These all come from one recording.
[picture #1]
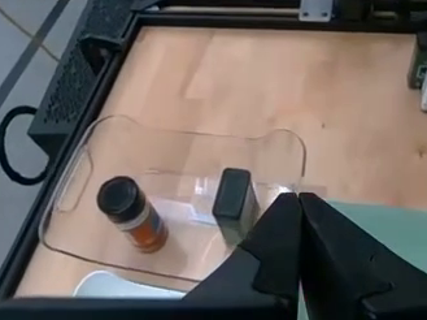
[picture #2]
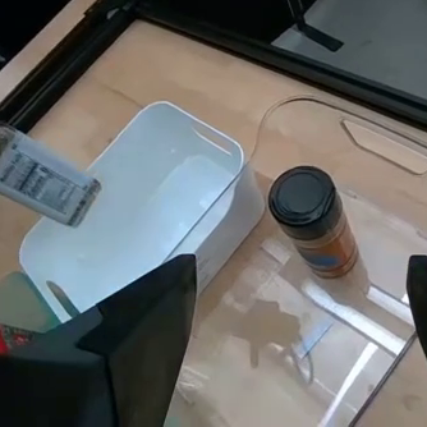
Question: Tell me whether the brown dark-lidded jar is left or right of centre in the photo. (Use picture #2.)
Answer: Right

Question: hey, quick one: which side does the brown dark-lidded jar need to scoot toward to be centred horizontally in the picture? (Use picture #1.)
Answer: Right

